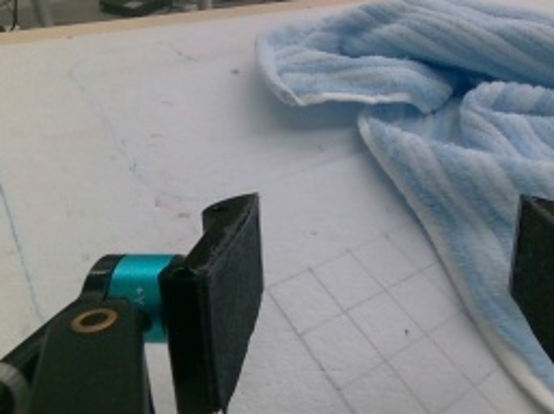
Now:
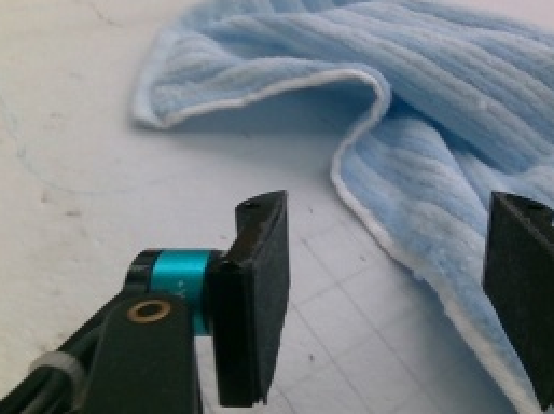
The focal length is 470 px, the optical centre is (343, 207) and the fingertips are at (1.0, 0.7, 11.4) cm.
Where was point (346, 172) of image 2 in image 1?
[413, 176]
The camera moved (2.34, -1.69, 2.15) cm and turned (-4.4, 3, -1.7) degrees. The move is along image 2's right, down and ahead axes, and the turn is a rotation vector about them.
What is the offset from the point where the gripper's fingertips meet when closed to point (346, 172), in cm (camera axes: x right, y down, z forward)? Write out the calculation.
Same point in image 1: (413, 176)
Lens distortion: small
Without the rotation = (413, 176) rotated by (4.4, -3, 1.7) degrees = (390, 142)
Shift in x = 390 − 346 = 44 px
Pixels from centre = 390 − 343 = 47 px
Depth = (focal length × move right − pixels from centre × move ahead) / shift = (470 × 2.34 − 47 × 2.15) / 44 = (1099.8 − 101.05) / 44 = 998.75 / 44 = 22.7 cm
Right of the camera = (x − centre x) × depth / focal length = (346 − 343) × 22.7 / 470 = 0.1 cm
Down from the camera = (y − centre y) × depth / focal length = (172 − 207) × 22.7 / 470 = -1.7 cm
From the fingertips = (right, down, depth) − fingertips = (0.1, -1.7, 22.7) − (1.0, 0.7, 11.4) = (-0.9, -2.4, 11.3) cm
Between the fingers? no
